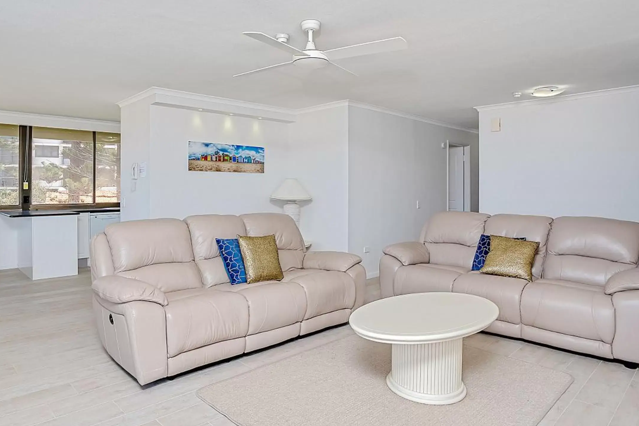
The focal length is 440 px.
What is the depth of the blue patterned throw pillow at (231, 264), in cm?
366.0
